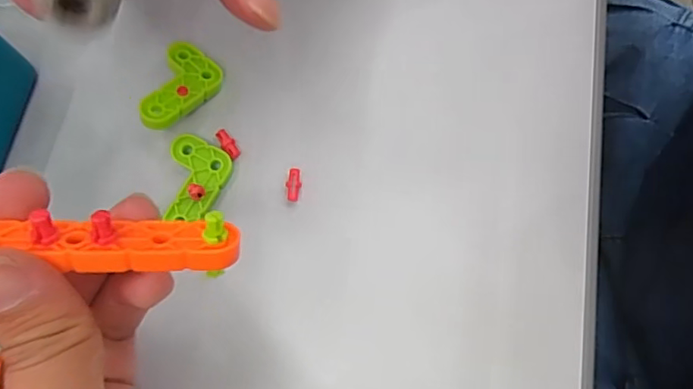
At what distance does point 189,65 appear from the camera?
0.216 m

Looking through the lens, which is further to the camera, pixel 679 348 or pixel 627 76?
pixel 627 76

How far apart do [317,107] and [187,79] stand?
0.171 ft

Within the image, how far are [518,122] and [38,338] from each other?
18.5cm

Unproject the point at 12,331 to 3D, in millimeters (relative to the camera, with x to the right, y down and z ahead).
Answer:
(-71, 29, 116)

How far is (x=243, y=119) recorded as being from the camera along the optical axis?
0.718 ft

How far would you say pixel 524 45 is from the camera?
0.232m

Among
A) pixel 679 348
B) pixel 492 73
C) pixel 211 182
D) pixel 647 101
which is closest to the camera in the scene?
pixel 211 182

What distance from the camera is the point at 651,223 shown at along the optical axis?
318mm

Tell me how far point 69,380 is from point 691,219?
298 millimetres

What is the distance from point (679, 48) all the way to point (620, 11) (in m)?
0.049

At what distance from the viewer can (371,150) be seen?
218mm

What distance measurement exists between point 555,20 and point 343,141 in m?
0.107

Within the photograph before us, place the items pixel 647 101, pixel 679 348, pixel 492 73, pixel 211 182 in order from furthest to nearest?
pixel 647 101
pixel 679 348
pixel 492 73
pixel 211 182

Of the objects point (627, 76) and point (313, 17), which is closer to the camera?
point (313, 17)

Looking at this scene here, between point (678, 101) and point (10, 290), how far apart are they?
401 millimetres

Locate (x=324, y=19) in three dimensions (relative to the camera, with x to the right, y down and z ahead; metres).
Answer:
(-0.009, -0.075, 0.232)

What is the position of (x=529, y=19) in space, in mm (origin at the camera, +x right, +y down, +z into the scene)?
(79, -76, 235)

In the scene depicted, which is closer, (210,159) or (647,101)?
(210,159)

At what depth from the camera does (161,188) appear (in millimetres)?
211

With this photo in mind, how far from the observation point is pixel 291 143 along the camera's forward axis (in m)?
0.218

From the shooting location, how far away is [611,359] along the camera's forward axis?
32.3 centimetres

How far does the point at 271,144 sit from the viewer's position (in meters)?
0.217
